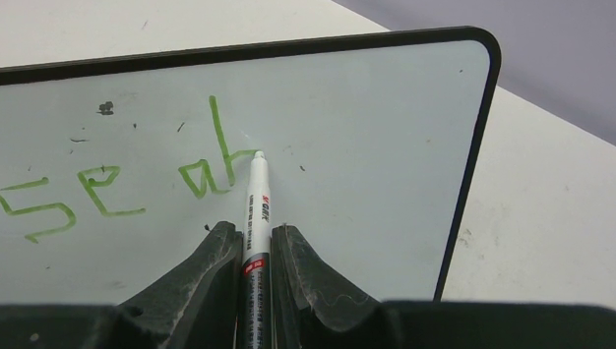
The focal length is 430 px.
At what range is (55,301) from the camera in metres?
0.199

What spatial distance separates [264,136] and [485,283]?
265 mm

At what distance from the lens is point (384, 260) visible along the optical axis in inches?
9.85

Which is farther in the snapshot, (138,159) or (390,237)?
(390,237)

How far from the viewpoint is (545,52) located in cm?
48.4

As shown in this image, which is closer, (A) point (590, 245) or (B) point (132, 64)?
(B) point (132, 64)

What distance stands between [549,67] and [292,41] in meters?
0.418

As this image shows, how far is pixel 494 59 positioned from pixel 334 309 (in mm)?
172

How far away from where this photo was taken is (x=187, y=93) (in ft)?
0.561

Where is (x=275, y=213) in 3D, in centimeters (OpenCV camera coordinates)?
(-1.7, 2.0, 21.1)

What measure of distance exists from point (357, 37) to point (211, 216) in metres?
0.105

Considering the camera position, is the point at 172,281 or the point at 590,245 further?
the point at 590,245

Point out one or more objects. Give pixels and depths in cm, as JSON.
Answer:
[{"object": "marker", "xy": [256, 210], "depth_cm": 15.4}]

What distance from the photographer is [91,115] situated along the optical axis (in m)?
0.162

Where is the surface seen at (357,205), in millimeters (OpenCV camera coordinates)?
(25, 16, 225)

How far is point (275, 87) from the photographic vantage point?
0.596ft

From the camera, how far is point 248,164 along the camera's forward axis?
195 mm

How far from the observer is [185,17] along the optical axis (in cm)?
49.2
